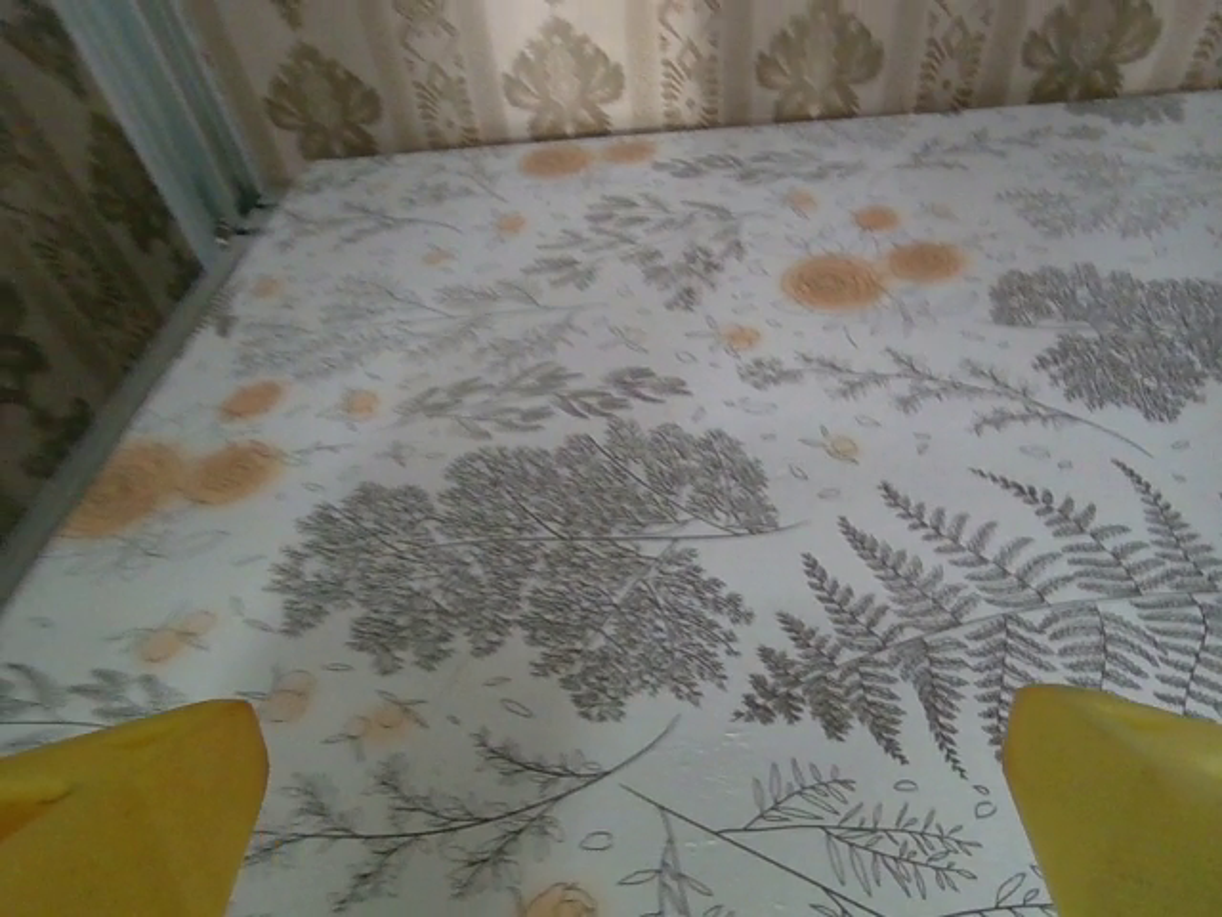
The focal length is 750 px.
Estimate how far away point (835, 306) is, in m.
0.293
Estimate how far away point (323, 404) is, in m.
0.282
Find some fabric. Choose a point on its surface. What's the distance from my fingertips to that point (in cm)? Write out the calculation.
Where the fingertips would meet: pixel (631, 732), depth ≈ 9.4 cm
Fabric: pixel (325, 77), depth ≈ 41.6 cm
Ahead = object depth − fingertip depth = 41.6 − 9.4 = 32.2 cm
Right of the fingertips ≈ -16.7 cm
Down from the fingertips ≈ -25.0 cm
Distance = √(ahead² + right² + down²) = √(32.2² + (-16.7)² + (-25.0)²) = 44.1 cm
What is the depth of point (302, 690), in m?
0.200
